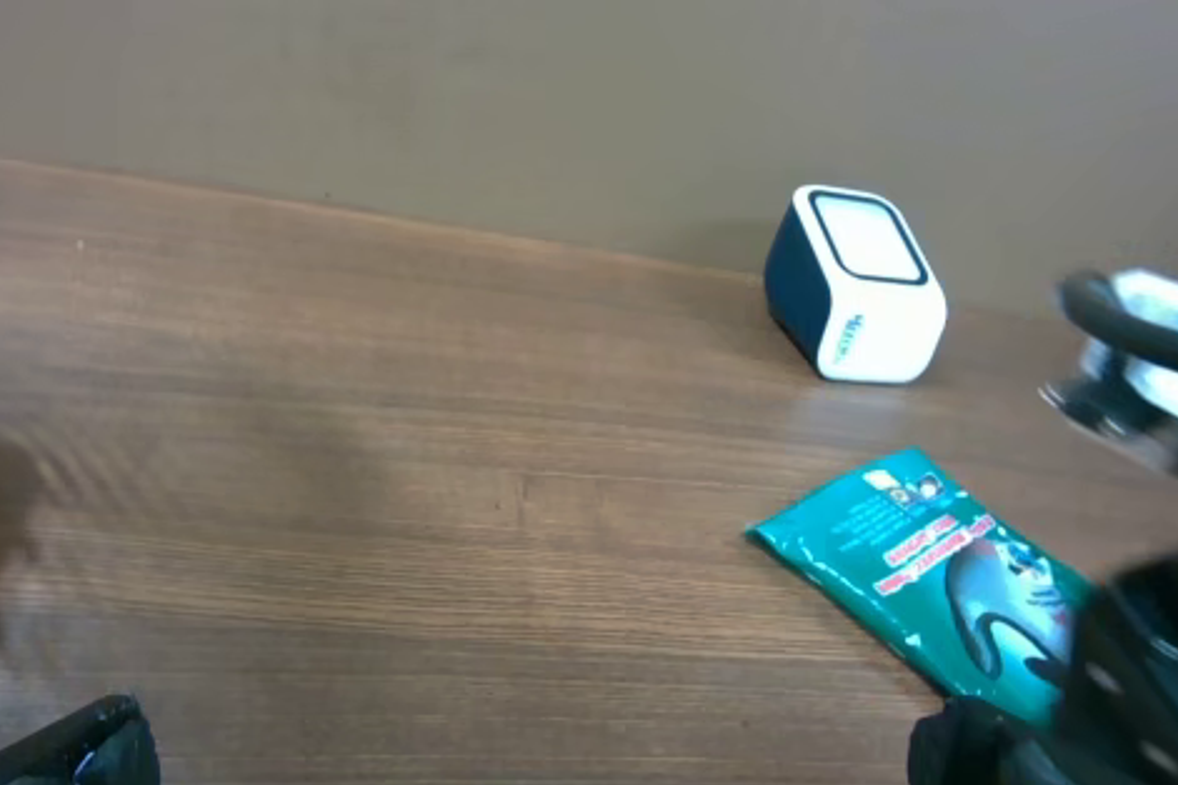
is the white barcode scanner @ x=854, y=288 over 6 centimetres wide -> yep
